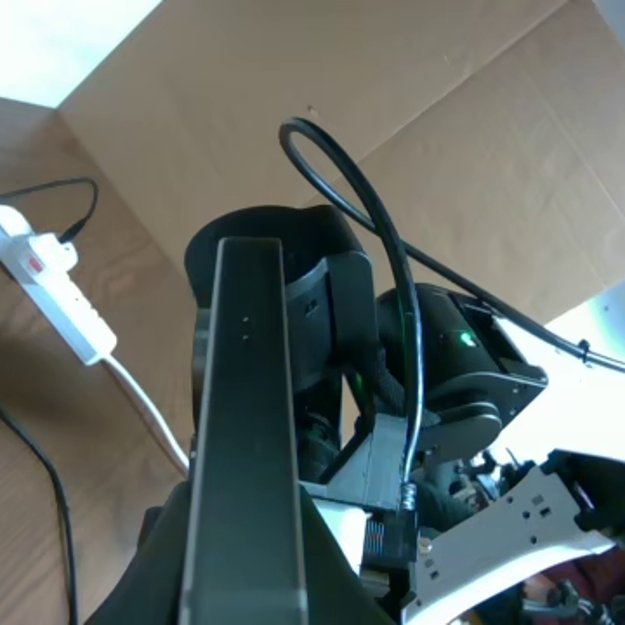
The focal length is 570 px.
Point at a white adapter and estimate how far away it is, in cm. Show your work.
Location: (37, 259)
Edge pixels: (31, 297), (77, 260)
Size in the image = √((77 − 31)² + (297 − 260)²) = 59 px
Real size ≈ 6.6 cm
Depth = focal length × real size / size in the image = 570 × 6.6 / 59 = 63.8 cm
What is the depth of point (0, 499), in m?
0.444
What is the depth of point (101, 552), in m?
0.497
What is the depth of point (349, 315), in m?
0.234
